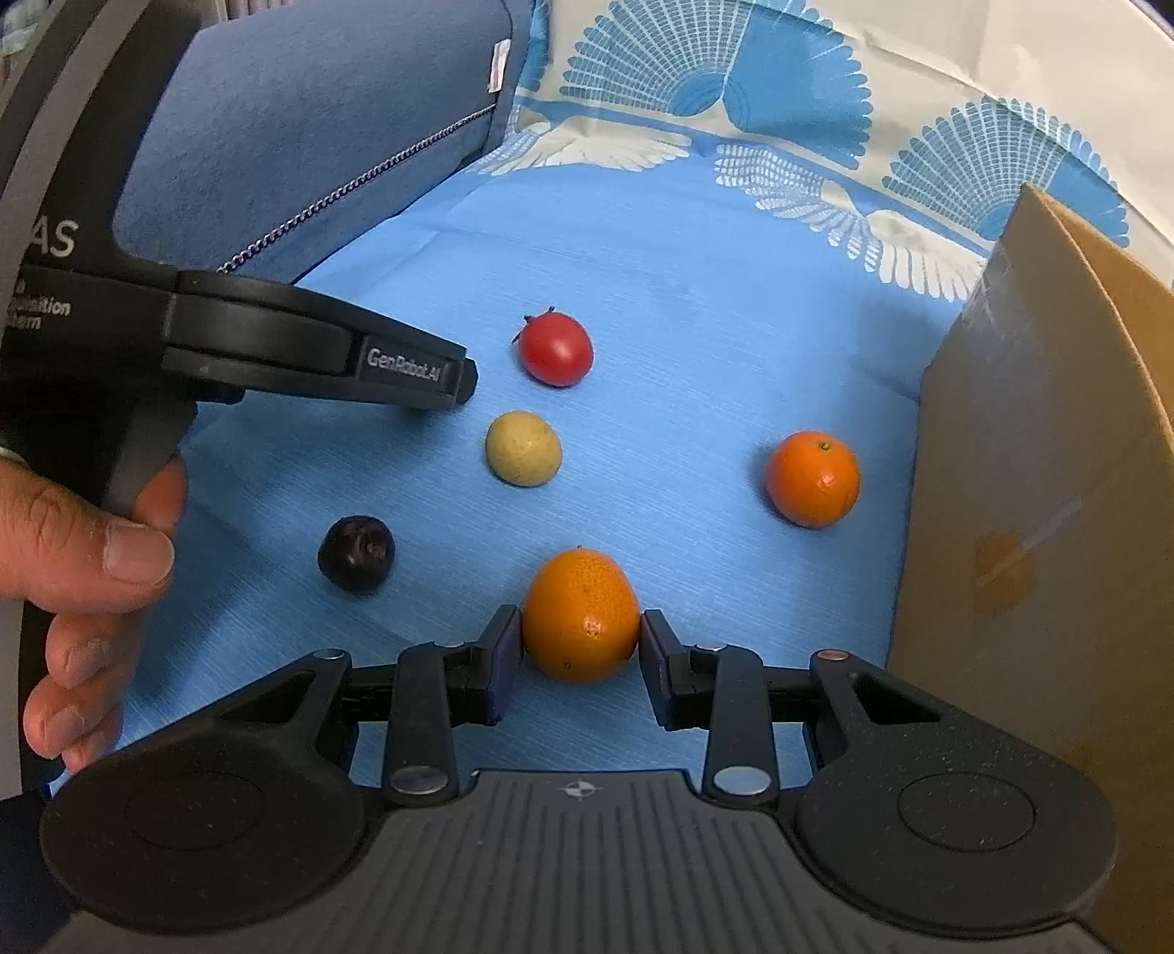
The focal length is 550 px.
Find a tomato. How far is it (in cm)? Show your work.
Position in the image: (557, 348)
Edge pixels: (540, 382), (570, 316)
Apparent span = √((570 - 540)² + (382 - 316)²) = 72 px
True span ≈ 3.3 cm
Depth = focal length · true span / apparent span = 550 · 3.3 / 72 = 25.2 cm
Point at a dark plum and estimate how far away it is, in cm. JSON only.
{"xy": [356, 551], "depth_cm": 17.1}
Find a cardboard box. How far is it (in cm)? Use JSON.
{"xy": [1041, 514], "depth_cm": 11.6}
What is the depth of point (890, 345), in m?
0.283
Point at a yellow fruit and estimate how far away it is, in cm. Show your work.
Position in the image: (523, 448)
Edge pixels: (484, 449), (561, 449)
Apparent span = 561 - 484 = 77 px
True span ≈ 2.9 cm
Depth = focal length · true span / apparent span = 550 · 2.9 / 77 = 20.7 cm
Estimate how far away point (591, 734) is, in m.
0.164
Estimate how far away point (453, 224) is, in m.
0.318
